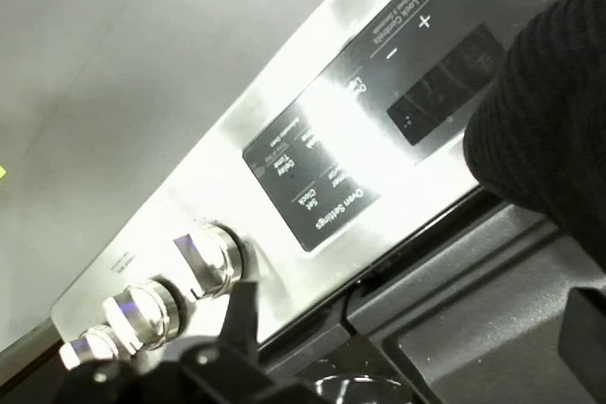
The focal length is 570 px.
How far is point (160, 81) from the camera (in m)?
1.332
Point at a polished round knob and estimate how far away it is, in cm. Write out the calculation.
Position in the image: (140, 309)
Edge pixels: (114, 332), (175, 300)
Size in pixels = sqrt((175 - 114)^2 + (332 - 300)^2) = 69 px
True size: about 4.6 cm
Depth = focal length * true size / size in pixels = 570 * 4.6 / 69 = 38.0 cm
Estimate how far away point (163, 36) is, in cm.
129.1
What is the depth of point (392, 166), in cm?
31.2
